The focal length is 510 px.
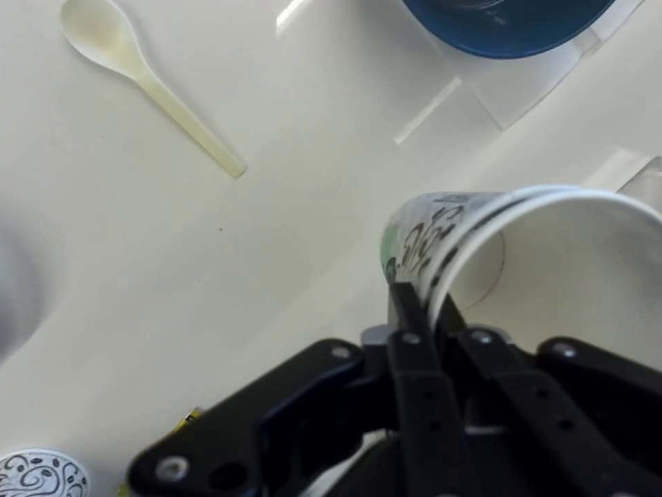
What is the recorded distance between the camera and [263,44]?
343 mm

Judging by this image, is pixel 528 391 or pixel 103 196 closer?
pixel 528 391

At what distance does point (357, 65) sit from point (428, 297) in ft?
0.83

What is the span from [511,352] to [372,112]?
0.28 meters

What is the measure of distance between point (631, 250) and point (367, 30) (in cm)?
24.4

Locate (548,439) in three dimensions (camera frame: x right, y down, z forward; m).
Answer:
(0.036, 0.032, 0.085)

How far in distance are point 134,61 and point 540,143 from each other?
0.31 m

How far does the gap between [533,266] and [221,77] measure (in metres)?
0.24

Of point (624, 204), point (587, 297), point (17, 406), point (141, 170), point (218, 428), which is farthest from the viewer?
point (17, 406)

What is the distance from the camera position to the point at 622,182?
450mm

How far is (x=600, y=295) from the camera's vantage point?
199 millimetres

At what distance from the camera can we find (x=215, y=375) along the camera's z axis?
440 mm

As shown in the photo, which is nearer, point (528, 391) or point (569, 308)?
point (528, 391)

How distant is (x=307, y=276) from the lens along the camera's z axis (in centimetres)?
42.0

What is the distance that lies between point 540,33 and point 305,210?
7.91 inches

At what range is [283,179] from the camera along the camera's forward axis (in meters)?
0.38

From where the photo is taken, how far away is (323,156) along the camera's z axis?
38.2 centimetres

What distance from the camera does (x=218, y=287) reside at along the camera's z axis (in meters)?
0.41

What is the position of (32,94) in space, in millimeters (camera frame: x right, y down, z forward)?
(-192, -99, 325)

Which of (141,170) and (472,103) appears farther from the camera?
(472,103)

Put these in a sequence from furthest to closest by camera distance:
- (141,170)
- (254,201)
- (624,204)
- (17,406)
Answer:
1. (17,406)
2. (254,201)
3. (141,170)
4. (624,204)

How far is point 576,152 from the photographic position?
42.7 cm

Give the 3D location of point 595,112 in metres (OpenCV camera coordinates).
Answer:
(0.217, -0.111, 0.417)
